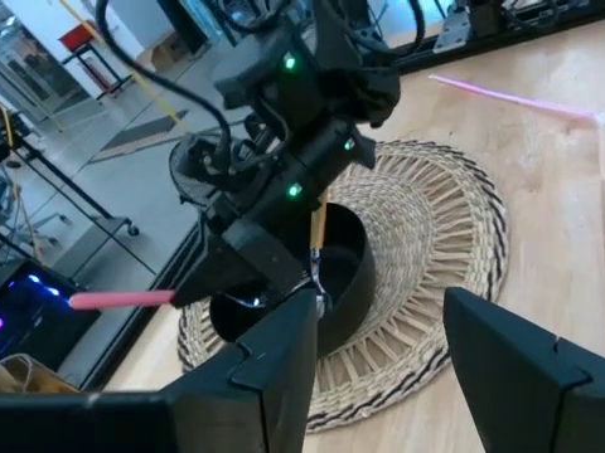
Please report the distance between the lens and the spot at <66, 374>.
A) 2.30 meters B) 1.14 meters
Answer:
A)
Please report the distance between the lens and the spot at <271, 222>.
A) 0.07 meters B) 0.16 meters C) 0.34 meters
Answer:
C)
Please report the distance between the lens and the spot at <81, 128>.
A) 30.51 meters B) 5.53 meters C) 17.26 meters D) 9.77 meters
Answer:
B)
Please report the distance between the lens and the spot at <540, 101>.
A) 1.24 meters B) 0.74 meters C) 2.09 meters D) 0.44 meters
Answer:
D)
Please report the distance between the lens and the spot at <51, 23>.
A) 9.19 meters B) 2.87 meters C) 1.60 meters D) 5.14 meters
Answer:
D)
Please report the distance between the lens and the spot at <76, 316>.
A) 3.99 meters B) 1.58 meters C) 2.52 meters
Answer:
C)
